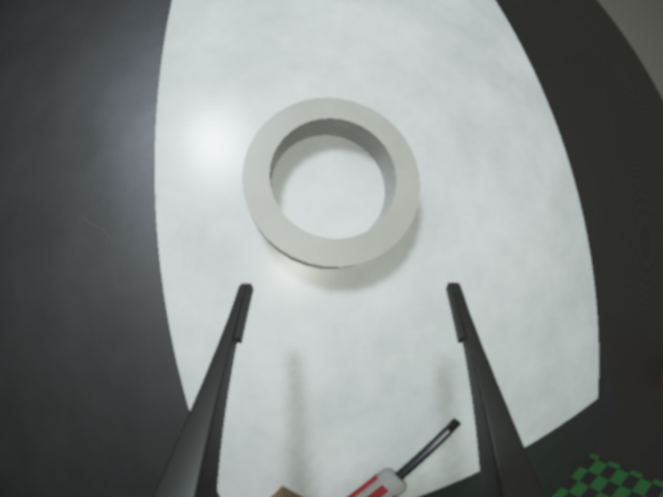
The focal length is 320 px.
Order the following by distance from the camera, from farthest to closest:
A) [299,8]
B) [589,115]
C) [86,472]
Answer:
[589,115] > [299,8] > [86,472]

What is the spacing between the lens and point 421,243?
20.9 centimetres

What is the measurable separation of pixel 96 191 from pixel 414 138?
0.236 metres

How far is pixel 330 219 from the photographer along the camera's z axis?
20.1 centimetres

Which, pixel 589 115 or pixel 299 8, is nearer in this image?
pixel 299 8

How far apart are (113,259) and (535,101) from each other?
1.283 ft

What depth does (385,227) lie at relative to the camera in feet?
0.594

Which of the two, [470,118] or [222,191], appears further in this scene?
[470,118]

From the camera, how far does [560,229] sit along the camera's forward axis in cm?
23.2

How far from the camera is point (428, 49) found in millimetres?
234

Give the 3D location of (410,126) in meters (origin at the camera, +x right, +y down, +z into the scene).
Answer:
(0.059, -0.091, 0.219)

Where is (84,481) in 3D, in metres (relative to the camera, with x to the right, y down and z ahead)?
(-0.201, 0.186, 0.147)

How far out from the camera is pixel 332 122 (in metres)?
0.190

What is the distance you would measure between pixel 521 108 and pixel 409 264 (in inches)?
7.81

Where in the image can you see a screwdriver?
(386,485)

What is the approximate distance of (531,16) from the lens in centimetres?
153.6

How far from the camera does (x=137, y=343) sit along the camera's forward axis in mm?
173

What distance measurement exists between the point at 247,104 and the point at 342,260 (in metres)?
0.130
